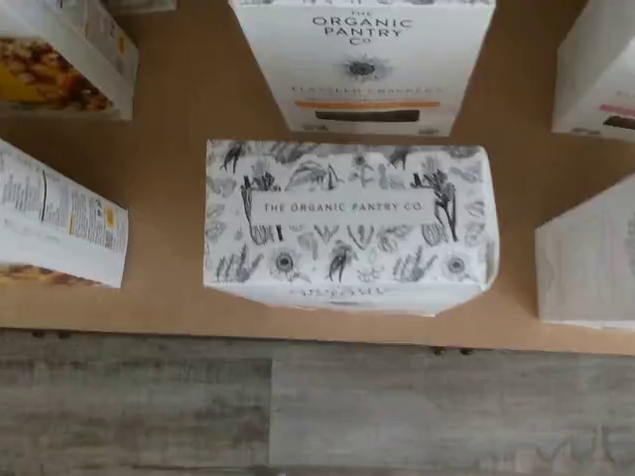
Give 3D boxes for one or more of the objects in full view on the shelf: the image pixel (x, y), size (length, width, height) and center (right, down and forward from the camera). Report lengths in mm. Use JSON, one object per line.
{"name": "white food box", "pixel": [414, 229], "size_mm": [123, 64, 193], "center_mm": [20, 9, 337]}

